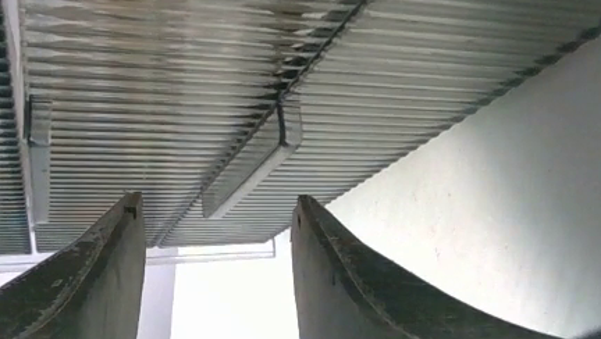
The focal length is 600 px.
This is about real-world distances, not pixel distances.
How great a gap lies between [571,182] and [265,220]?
0.121m

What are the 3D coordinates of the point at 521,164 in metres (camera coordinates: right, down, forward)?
(0.047, -0.001, 0.137)

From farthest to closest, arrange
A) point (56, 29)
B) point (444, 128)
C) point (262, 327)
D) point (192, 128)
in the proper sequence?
point (262, 327), point (444, 128), point (192, 128), point (56, 29)

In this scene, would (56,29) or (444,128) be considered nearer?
(56,29)

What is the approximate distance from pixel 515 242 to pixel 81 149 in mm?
99

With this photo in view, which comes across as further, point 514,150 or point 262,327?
point 262,327

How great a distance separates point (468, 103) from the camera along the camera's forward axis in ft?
0.477

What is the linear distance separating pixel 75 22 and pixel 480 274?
0.107m

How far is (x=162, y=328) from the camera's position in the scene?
0.584 meters

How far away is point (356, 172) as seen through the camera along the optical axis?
0.610 ft

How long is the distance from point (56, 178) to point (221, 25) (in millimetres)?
75

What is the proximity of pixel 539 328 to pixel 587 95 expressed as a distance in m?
0.048

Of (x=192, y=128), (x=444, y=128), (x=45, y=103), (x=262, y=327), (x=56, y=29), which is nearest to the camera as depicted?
(x=56, y=29)

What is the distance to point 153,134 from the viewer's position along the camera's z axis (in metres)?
0.135

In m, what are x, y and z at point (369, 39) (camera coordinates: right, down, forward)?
(0.012, -0.024, 0.113)

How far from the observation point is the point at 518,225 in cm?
13.6

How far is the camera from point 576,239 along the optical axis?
0.400ft

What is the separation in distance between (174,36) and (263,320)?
21.2 cm

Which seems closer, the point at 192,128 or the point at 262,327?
the point at 192,128

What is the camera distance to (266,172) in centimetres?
15.4

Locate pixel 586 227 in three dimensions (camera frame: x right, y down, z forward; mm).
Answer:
(53, 11, 120)

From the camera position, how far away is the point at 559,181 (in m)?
0.127

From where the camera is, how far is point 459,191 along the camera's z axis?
0.155 meters
